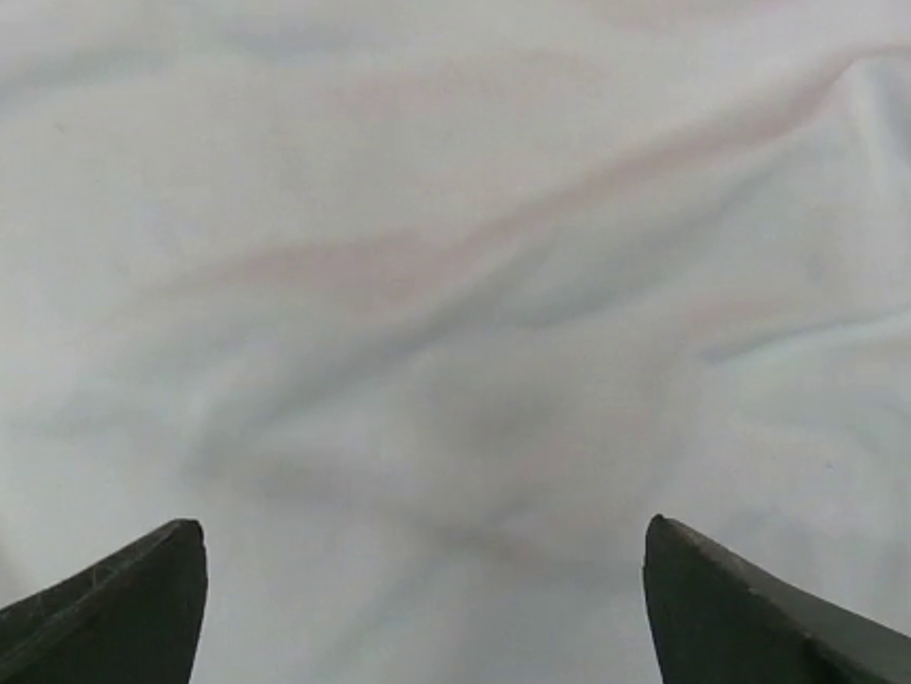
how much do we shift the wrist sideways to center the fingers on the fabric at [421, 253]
1mm left
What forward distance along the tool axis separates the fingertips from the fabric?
85mm
